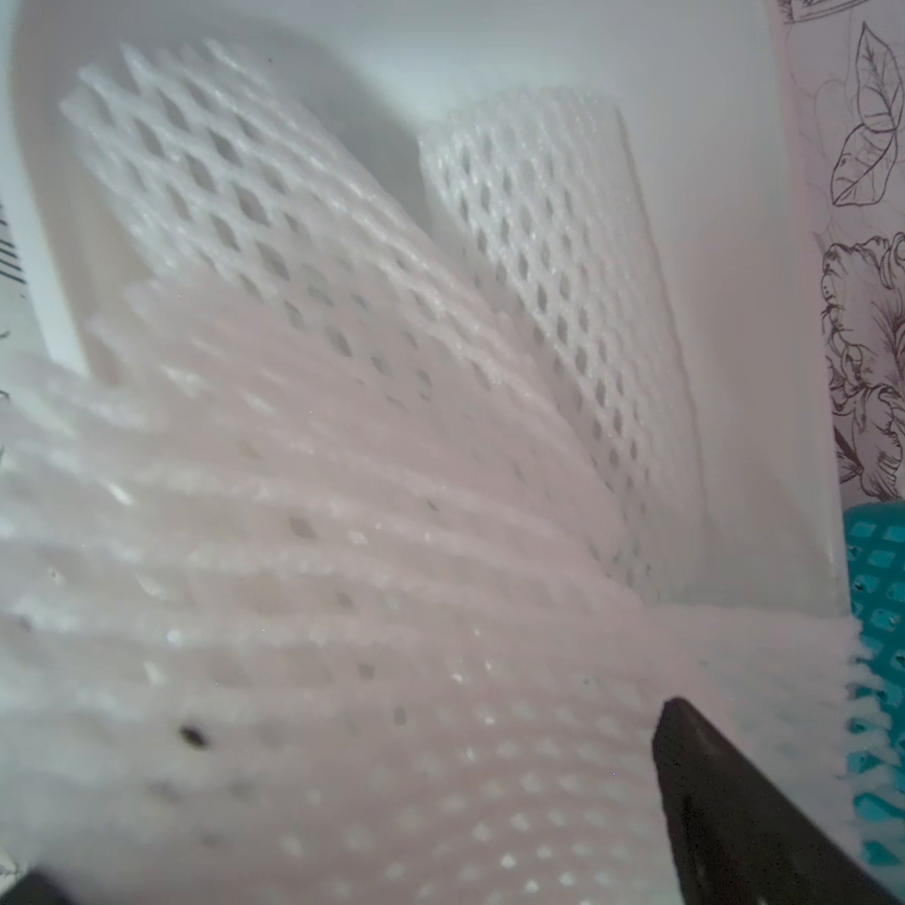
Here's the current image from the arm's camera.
Prompt: Which half of a mirrored copy of this photo contains the part of the smooth white plastic tub at (x=704, y=152), left or right?
Response: left

Prompt: Which half of the photo could be discarded by mistake without losing the part of the smooth white plastic tub at (x=704, y=152), right or left?
Response: left

